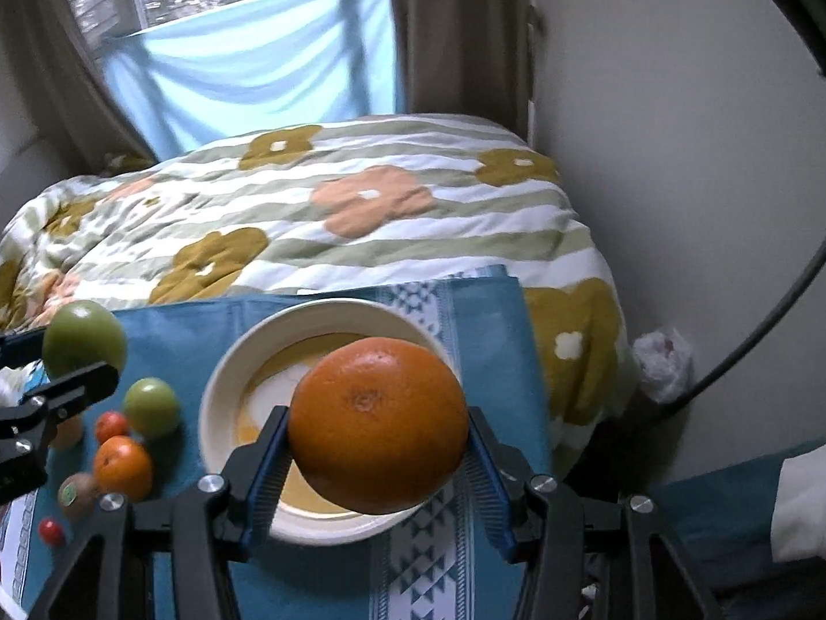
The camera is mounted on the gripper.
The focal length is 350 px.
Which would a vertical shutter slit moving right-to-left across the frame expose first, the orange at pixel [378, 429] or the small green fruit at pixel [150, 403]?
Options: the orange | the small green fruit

the orange

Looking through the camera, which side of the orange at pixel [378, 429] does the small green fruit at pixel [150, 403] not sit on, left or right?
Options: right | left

right

